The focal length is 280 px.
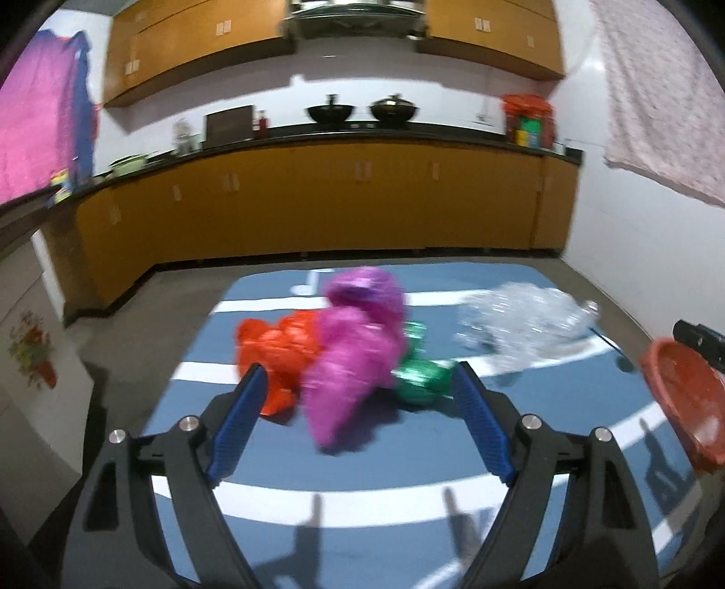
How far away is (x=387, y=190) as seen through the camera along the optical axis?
4.866ft

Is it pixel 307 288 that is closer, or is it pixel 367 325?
pixel 367 325

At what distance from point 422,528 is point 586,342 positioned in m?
0.299

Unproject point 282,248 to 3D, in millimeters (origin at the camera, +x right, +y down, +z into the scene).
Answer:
(-477, -286, 1629)

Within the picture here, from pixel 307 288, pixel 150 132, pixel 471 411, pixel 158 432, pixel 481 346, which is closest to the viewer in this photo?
pixel 471 411

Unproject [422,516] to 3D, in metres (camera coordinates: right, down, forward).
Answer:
(0.042, 0.148, 0.139)

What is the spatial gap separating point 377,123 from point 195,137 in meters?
1.331

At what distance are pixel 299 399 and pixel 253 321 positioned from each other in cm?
8.1

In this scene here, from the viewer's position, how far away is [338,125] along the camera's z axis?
149.6 centimetres

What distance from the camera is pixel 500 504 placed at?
136mm

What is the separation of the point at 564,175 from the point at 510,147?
0.490 m

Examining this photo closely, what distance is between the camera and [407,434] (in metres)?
0.200

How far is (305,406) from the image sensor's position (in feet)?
0.592

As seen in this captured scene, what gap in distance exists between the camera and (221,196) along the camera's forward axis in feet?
4.693

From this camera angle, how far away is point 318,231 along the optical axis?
1.588 m

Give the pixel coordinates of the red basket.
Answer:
[680, 399]

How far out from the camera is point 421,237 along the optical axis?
5.367 ft

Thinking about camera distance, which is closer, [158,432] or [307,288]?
[158,432]

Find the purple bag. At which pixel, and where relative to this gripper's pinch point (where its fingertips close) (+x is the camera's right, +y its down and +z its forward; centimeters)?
[358, 358], offset (-0.1, 0.7, 5.1)
